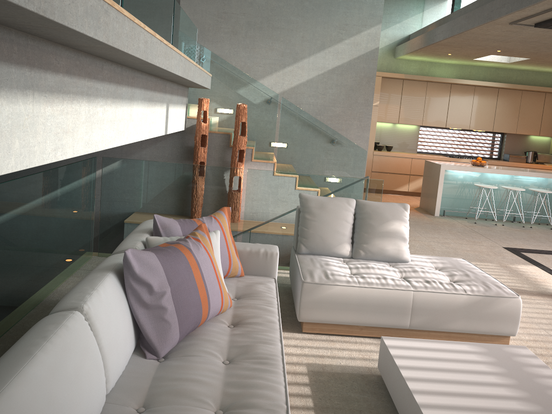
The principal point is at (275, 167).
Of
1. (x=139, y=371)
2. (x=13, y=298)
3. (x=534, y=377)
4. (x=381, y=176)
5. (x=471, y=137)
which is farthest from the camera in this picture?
(x=471, y=137)

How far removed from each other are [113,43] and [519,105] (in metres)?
10.2

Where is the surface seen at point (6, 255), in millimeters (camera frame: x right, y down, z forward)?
(-1678, 553, 2969)

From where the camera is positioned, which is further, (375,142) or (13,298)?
(375,142)

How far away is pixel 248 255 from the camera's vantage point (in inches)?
131

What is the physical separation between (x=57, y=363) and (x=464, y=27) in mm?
6964

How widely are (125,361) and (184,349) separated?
30cm

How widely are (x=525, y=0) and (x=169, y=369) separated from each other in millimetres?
5391

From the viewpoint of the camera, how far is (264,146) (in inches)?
263

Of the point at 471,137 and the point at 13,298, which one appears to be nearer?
the point at 13,298

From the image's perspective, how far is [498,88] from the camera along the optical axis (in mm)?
10329

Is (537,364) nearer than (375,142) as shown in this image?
Yes

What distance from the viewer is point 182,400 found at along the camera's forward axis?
1857mm

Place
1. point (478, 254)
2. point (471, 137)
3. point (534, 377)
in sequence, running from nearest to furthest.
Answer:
point (534, 377) < point (478, 254) < point (471, 137)

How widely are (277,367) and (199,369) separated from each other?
1.14ft

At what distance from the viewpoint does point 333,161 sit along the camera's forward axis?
6747mm

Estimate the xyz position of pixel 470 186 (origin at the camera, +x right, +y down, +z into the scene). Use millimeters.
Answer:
(3432, 348, 8389)

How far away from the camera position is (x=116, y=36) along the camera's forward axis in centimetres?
224

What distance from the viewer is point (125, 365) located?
203 centimetres

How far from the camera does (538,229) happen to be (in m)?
7.84

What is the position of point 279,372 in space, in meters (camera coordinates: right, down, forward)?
(0.02, 0.91, 2.11)

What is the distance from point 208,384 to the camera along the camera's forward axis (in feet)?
6.45

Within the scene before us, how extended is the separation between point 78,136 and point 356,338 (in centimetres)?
229
